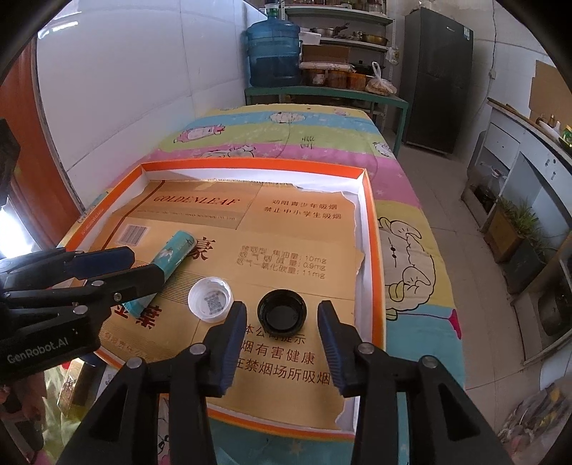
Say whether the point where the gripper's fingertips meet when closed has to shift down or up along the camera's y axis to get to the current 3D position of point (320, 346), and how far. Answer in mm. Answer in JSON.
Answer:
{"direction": "down", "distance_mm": 24}

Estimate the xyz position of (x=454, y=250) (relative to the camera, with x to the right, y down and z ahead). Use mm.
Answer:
(853, 2, 855)

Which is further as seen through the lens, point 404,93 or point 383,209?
point 404,93

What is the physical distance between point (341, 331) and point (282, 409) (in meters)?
0.06

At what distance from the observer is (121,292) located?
9.4 cm

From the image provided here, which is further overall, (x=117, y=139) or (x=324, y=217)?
(x=117, y=139)

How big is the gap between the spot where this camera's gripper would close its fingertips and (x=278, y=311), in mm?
8

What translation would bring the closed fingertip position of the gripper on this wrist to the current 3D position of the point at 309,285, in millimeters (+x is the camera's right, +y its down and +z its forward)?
(17, -11, 24)

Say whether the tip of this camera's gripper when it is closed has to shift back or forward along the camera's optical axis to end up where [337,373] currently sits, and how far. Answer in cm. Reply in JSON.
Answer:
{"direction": "back", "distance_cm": 5.6}

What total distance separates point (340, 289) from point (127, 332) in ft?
0.55

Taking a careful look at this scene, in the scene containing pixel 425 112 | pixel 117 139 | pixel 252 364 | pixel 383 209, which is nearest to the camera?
pixel 252 364

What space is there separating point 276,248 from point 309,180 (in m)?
0.10

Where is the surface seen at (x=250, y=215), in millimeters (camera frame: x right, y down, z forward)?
(-31, -32, 203)

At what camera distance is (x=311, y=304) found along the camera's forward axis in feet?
0.47

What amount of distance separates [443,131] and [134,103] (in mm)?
2342

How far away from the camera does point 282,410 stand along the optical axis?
10.1cm

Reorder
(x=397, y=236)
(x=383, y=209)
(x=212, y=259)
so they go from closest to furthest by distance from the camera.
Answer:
1. (x=212, y=259)
2. (x=397, y=236)
3. (x=383, y=209)

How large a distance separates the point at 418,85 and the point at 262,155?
1.98m

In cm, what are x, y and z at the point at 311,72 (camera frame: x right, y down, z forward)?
(13.7, -88.1, 82.2)

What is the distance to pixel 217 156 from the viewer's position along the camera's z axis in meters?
0.30

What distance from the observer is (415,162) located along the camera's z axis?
1460mm

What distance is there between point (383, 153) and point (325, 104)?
5.062ft

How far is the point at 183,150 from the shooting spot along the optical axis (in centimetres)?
34.8

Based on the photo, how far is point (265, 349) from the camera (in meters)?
0.13

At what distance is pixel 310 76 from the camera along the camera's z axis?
838 millimetres

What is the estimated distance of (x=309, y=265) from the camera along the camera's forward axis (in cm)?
16.4
